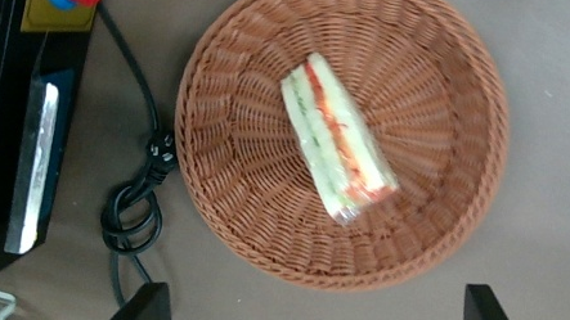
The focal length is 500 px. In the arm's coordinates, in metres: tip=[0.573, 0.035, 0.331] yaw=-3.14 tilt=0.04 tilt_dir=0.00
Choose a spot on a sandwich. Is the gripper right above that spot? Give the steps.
Sandwich: at (336, 142)
Spot straight below the gripper: (352, 150)
Offset right in the image: about -0.013 m
Offset up in the image: about 0.004 m
Image right, in the arm's axes = (cos(yaw), sin(yaw)) = (cos(-3.14), sin(-3.14)) = (-1.000, -0.002)
Image up, in the arm's axes = (-sin(yaw), cos(yaw)) = (0.002, -1.000)
Move = offset right * image right + offset up * image up = -0.013 * (-1.000, -0.002) + 0.004 * (0.002, -1.000) = (0.013, -0.004) m
New position = tip + move = (0.573, 0.035) + (0.013, -0.004) = (0.586, 0.031) m
Length of the move = sqrt(0.013^2 + (-0.004)^2) = 0.014 m
Lined up (within 0.02 m)? 0.014 < 0.02, so yes
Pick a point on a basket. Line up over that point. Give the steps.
Basket: at (458, 59)
Spot straight below the gripper: (352, 150)
Offset right in the image: about 0.092 m
Offset up in the image: about 0.067 m
Image right, in the arm's axes = (cos(yaw), sin(yaw)) = (cos(-3.14), sin(-3.14)) = (-1.000, -0.002)
Image up, in the arm's axes = (-sin(yaw), cos(yaw)) = (0.002, -1.000)
Move = offset right * image right + offset up * image up = 0.092 * (-1.000, -0.002) + 0.067 * (0.002, -1.000) = (-0.092, -0.067) m
New position = tip + move = (0.573, 0.035) + (-0.092, -0.067) = (0.481, -0.032) m
Length of the move = sqrt((-0.092)^2 + (-0.067)^2) = 0.114 m
Lined up before moving (within 0.02 m)? 0.114 >= 0.02, so no
